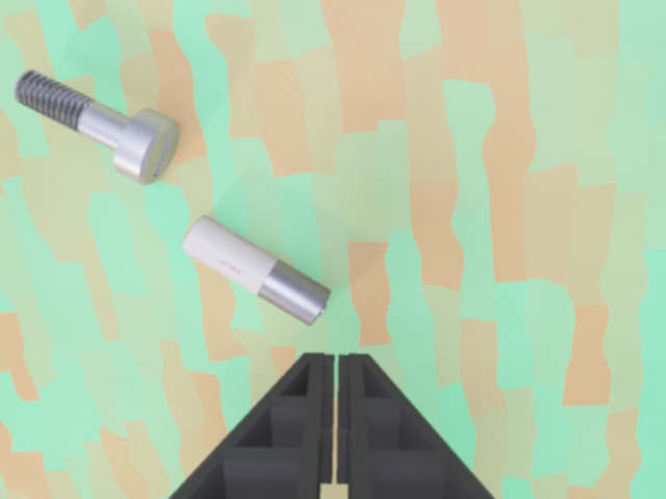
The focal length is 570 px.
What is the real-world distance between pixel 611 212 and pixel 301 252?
9.9cm

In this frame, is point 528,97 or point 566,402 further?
point 566,402

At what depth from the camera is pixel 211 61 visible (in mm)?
177

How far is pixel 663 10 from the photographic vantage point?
153 millimetres

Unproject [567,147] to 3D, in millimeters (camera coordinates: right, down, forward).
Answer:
(70, -30, 168)

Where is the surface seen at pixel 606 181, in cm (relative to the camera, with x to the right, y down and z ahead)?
(8.2, -2.0, 17.0)

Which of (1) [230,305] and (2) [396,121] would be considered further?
(1) [230,305]

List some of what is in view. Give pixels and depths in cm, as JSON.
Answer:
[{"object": "battery", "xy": [256, 269], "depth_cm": 18.4}, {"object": "bolt", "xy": [131, 139], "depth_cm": 16.7}]

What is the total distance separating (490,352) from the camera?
19.5cm

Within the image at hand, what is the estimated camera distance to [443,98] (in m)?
0.170

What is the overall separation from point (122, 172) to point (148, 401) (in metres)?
0.100

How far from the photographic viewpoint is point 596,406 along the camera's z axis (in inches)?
7.68

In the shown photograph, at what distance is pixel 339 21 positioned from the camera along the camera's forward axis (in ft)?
0.549

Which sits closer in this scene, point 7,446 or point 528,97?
point 528,97

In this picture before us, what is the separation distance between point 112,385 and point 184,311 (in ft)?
0.160

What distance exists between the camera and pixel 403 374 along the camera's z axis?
20.3 cm

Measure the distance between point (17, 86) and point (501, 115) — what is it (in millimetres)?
146

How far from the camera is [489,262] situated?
18.4cm
